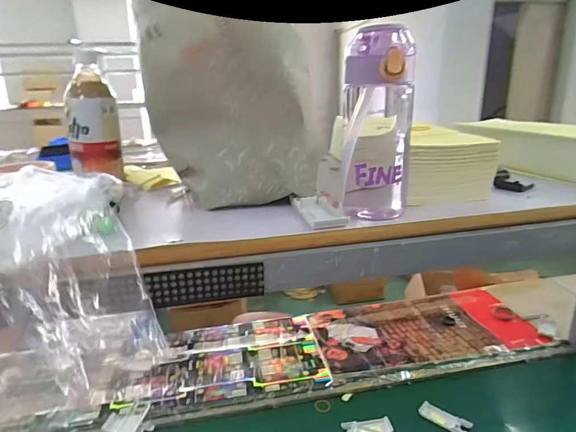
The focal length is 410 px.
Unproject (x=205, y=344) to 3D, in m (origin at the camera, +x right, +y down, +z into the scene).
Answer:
(-0.250, 0.388, 1.238)

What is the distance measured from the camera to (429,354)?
117.3 centimetres

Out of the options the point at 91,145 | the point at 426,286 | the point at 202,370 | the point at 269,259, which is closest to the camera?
the point at 269,259

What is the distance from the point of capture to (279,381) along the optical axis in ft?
3.474

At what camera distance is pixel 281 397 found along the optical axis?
3.339 feet

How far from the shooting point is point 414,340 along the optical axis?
1.250m

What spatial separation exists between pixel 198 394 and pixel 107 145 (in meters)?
0.692

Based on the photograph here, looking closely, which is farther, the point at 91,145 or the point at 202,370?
the point at 202,370

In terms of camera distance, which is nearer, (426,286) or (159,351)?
(159,351)

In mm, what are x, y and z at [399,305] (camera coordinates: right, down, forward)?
(383, 307, 1405)

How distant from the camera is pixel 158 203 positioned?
0.544 metres

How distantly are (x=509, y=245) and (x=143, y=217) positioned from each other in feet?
1.467

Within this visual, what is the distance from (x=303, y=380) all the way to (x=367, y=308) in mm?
430

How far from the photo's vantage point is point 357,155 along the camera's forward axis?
45.4cm

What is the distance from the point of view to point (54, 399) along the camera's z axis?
101.0cm

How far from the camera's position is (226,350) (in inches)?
47.06

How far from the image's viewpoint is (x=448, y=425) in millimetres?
932

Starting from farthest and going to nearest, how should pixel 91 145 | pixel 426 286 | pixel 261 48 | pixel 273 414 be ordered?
pixel 426 286, pixel 273 414, pixel 91 145, pixel 261 48

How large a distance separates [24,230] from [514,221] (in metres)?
0.495

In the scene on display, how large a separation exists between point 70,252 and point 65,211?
0.116 ft

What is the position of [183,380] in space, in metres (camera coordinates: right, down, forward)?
(-0.276, 0.434, 1.078)

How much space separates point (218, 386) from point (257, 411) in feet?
0.417

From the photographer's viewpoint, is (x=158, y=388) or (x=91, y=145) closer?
(x=91, y=145)
